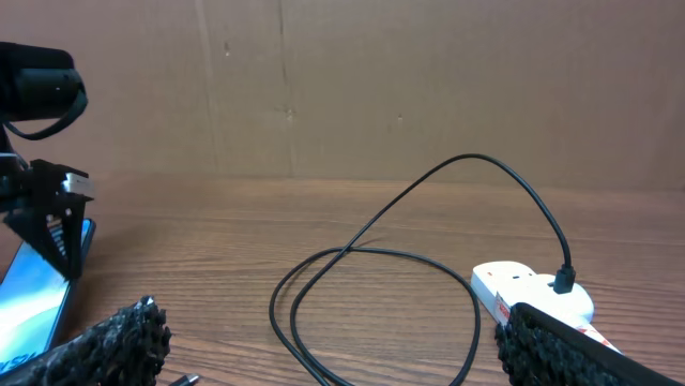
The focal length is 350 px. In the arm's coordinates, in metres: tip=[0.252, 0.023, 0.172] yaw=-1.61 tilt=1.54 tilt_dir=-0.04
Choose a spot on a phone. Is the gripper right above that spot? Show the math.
Phone: pixel (36, 291)
Where the gripper would land: below the image
Error right in the image: about -0.280 m
Error up in the image: about 0.171 m
Image right, in the arm's axes = (cos(yaw), sin(yaw)) = (cos(-1.61), sin(-1.61)) = (-0.039, -0.999)
Image up, in the arm's axes = (-sin(yaw), cos(yaw)) = (0.999, -0.039)
Move = error right * image right + error up * image up = -0.280 * (-0.039, -0.999) + 0.171 * (0.999, -0.039) = (0.182, 0.273) m
Goal = tip + move = (0.252, 0.023) + (0.182, 0.273) = (0.434, 0.296) m
Length of the move = sqrt(0.182^2 + 0.273^2) = 0.328 m
Lined up (within 0.02 m)? 0.328 >= 0.02, so no
